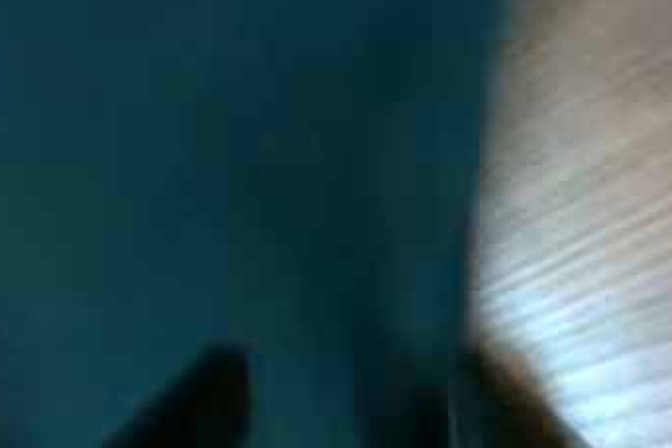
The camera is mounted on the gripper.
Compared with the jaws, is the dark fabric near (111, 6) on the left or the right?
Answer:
left
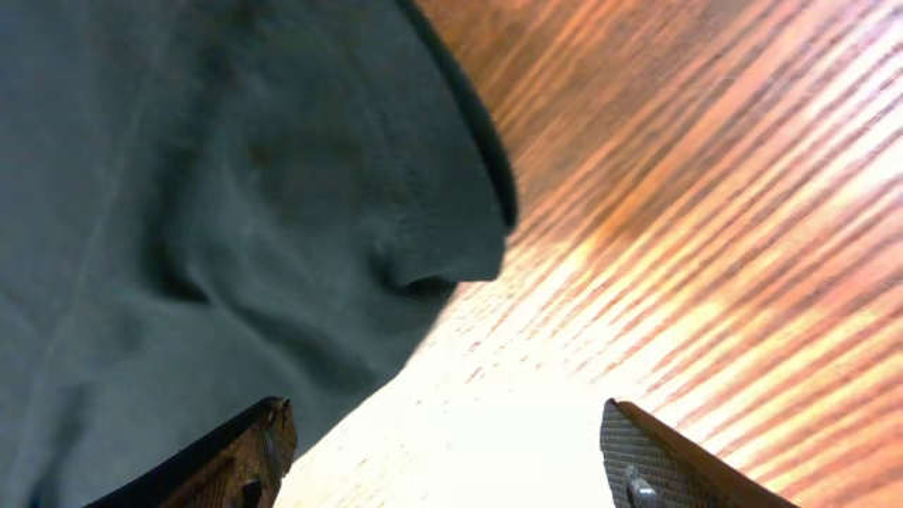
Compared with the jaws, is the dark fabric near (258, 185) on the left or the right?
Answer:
left
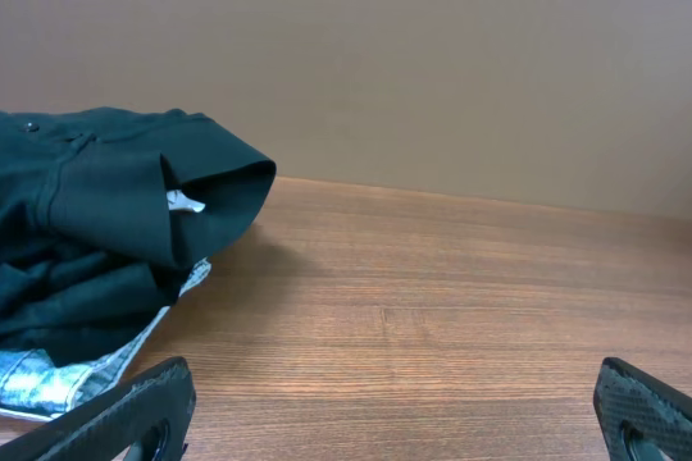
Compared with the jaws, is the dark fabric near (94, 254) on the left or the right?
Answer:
left
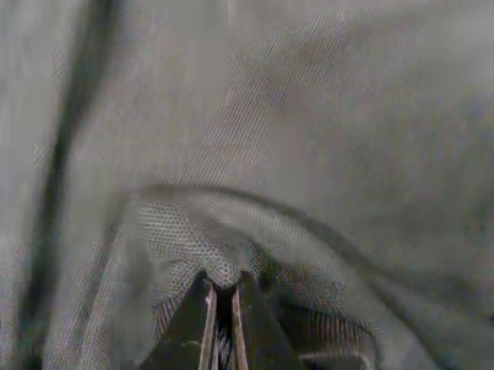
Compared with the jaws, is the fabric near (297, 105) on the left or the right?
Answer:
right
